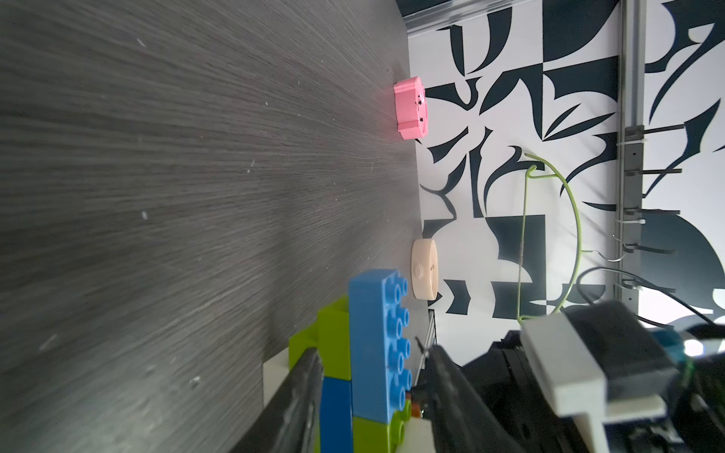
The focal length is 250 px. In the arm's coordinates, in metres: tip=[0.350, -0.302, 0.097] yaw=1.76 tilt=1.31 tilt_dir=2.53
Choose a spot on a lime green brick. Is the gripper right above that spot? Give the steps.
Lime green brick: pixel (383, 433)
Going straight down, the gripper lands at: (218, 346)
Offset right in the picture ≈ 0.031 m
Offset up in the picture ≈ -0.034 m
Picture right, in the arm's axes = (cos(yaw), sin(yaw)) = (cos(1.76), sin(1.76)) = (-0.188, 0.982)
Picture up, in the arm's axes = (-sin(yaw), cos(yaw)) = (-0.982, -0.188)
Move = offset right · picture right + offset up · picture up = 0.031 · (-0.188, 0.982) + (-0.034) · (-0.982, -0.188) = (0.028, 0.037) m
New position = tip + move = (0.350, -0.302) + (0.028, 0.037) = (0.378, -0.265) m
Length of the move = √(0.028² + 0.037²) = 0.046 m
Lined up (within 0.02 m)? 0.046 ≥ 0.02, so no
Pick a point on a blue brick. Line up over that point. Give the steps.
Blue brick: pixel (378, 288)
Going straight down, the gripper lands at: (218, 346)
Offset right in the picture ≈ 0.015 m
Offset up in the picture ≈ 0.025 m
Picture right, in the arm's axes = (cos(yaw), sin(yaw)) = (cos(1.76), sin(1.76)) = (-0.188, 0.982)
Picture up, in the arm's axes = (-sin(yaw), cos(yaw)) = (-0.982, -0.188)
Move = offset right · picture right + offset up · picture up = 0.015 · (-0.188, 0.982) + 0.025 · (-0.982, -0.188) = (-0.027, 0.010) m
New position = tip + move = (0.350, -0.302) + (-0.027, 0.010) = (0.323, -0.292) m
Length of the move = √((-0.027)² + 0.010²) = 0.029 m
Lined up before the move (within 0.02 m)? 0.029 ≥ 0.02, so no
